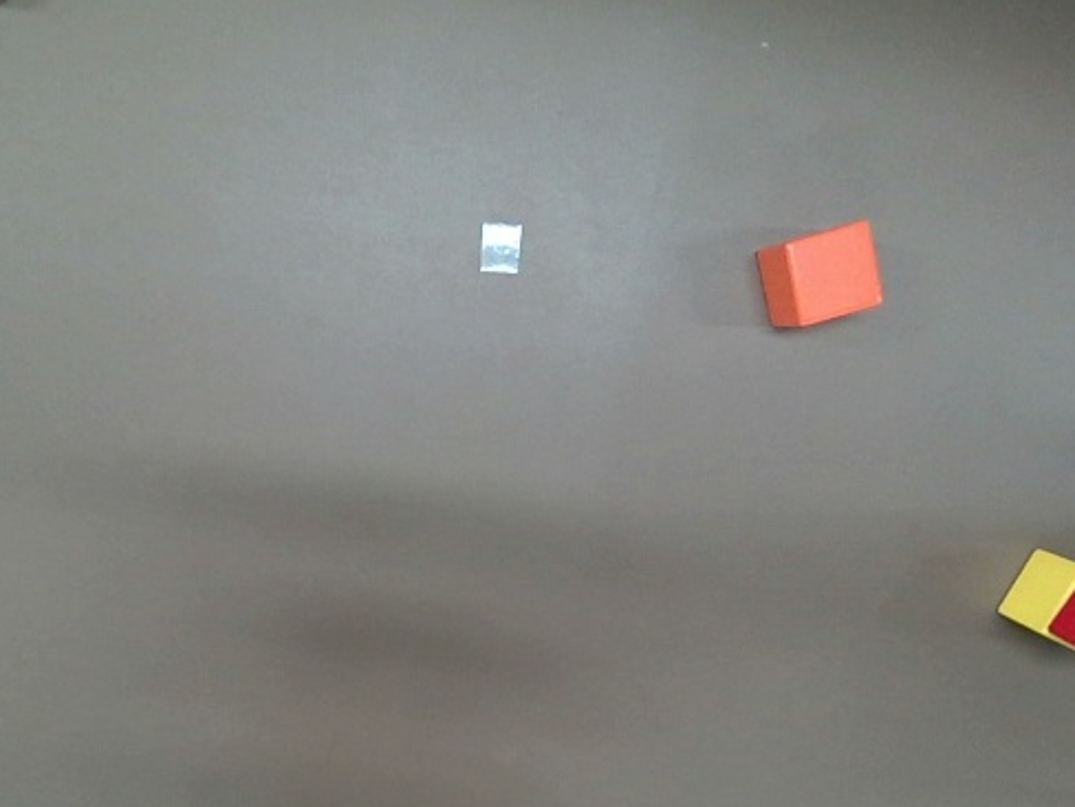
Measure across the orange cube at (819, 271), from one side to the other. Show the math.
Real size ≈ 5.0 cm
Edges: (810, 236), (833, 319)
Size in pixels = √((833 - 810)² + (319 - 236)²) = 86 px
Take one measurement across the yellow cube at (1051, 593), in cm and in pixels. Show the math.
Real size ≈ 4.9 cm
Edges: (1035, 630), (1067, 560)
Size in pixels = √((1067 - 1035)² + (630 - 560)²) = 77 px
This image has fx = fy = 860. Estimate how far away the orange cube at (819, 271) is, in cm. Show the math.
Distance = focal length · real size / size in pixels = 860 · 5.0 / 86 = 50.0 cm
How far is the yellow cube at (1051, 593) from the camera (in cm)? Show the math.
Distance = focal length · real size / size in pixels = 860 · 4.9 / 77 = 54.7 cm
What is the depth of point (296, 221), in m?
0.533
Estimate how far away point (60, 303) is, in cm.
54.8
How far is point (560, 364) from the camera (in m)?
0.549
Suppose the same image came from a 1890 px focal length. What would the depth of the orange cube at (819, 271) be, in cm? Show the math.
Distance = focal length · real size / size in pixels = 1890 · 5.0 / 86 = 109.9 cm
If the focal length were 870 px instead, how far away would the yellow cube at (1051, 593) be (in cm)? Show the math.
Distance = focal length · real size / size in pixels = 870 · 4.9 / 77 = 55.4 cm
